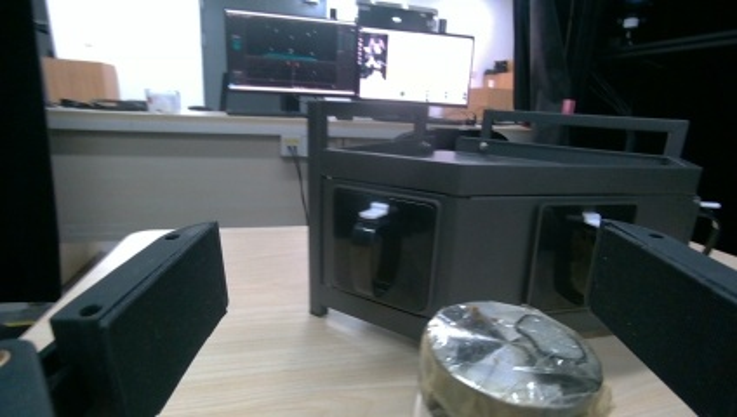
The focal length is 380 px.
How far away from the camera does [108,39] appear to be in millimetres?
3070

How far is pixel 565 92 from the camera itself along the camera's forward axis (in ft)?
4.831

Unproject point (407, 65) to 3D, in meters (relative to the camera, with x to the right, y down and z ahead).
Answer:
(0.195, -0.726, 1.897)

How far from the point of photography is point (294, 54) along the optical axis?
1783 mm

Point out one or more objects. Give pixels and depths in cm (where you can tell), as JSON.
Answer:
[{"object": "jar", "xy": [508, 357]}, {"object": "box", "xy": [494, 216], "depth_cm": 21.2}]

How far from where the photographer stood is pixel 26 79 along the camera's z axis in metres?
1.036

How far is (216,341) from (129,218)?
1.528m

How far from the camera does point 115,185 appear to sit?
1.446m

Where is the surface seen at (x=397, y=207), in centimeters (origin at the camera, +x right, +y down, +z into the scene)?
(1.7, -0.1, 22.4)

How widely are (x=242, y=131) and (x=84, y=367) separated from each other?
5.176 ft

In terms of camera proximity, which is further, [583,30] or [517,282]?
[583,30]

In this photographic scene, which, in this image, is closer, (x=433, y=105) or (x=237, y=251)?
(x=237, y=251)

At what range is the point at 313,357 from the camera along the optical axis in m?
0.228

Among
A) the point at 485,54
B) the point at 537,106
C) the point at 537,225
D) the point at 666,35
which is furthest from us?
the point at 485,54

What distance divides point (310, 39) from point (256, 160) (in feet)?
2.172

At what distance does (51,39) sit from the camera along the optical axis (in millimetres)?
3007

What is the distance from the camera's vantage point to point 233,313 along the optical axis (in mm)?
272

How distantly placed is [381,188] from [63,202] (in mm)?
1647
